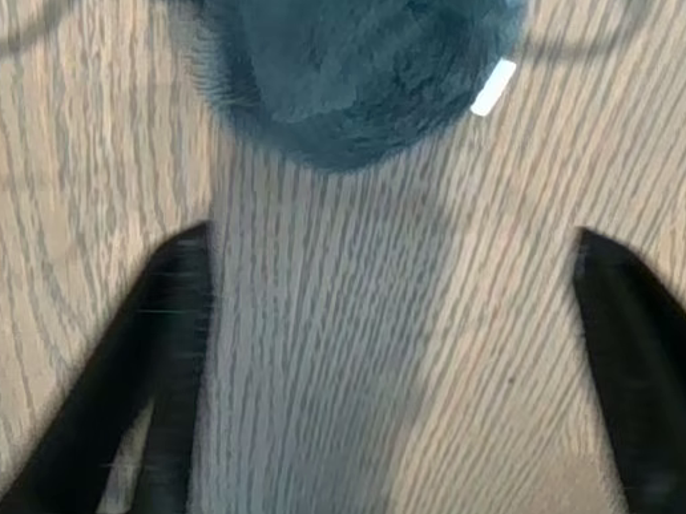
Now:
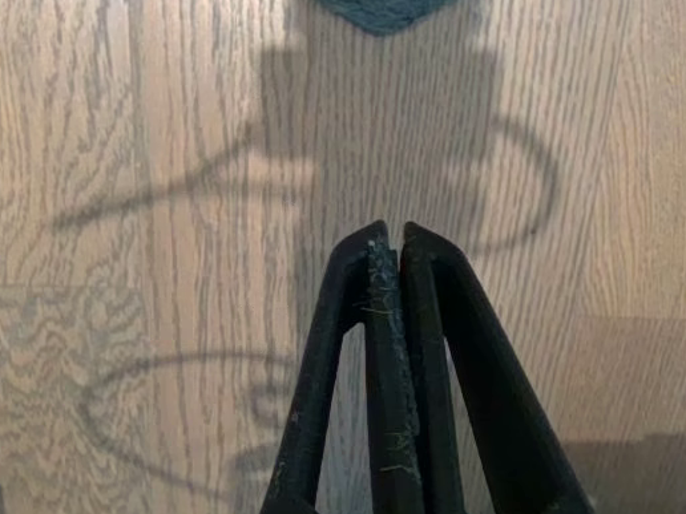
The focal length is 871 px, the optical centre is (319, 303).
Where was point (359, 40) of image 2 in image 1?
[291, 173]
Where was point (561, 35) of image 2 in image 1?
[595, 173]
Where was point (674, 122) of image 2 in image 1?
out of view
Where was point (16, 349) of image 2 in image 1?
out of view
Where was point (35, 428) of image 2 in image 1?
out of view
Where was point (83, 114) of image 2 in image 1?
out of view
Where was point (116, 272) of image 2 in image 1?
out of view
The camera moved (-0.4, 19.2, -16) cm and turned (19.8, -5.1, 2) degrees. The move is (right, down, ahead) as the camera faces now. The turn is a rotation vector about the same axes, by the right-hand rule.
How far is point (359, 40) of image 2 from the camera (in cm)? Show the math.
In image 1: (291, 173)
Lens distortion: small
Without the rotation = (291, 173) rotated by (-19.8, 5.1, -2) degrees = (370, 477)
Shift in y = 477 - 40 = 437 px
Pixels from centre = 477 - 303 = 174 px
Depth = (focal length × move down - pixels from centre × move ahead) / shift = (871 × 19.2 - 174 × (-16)) / 437 = (16723.2 - (-2784)) / 437 = 19507.2 / 437 = 44.6 cm
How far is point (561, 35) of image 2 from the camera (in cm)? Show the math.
In image 1: (595, 173)
Lens distortion: small
Without the rotation = (595, 173) rotated by (-19.8, 5.1, -2) degrees = (686, 467)
Shift in y = 467 - 35 = 432 px
Pixels from centre = 467 - 303 = 164 px
Depth = (focal length × move down - pixels from centre × move ahead) / shift = (871 × 19.2 - 164 × (-16)) / 432 = (16723.2 - (-2624)) / 432 = 19347.2 / 432 = 44.8 cm
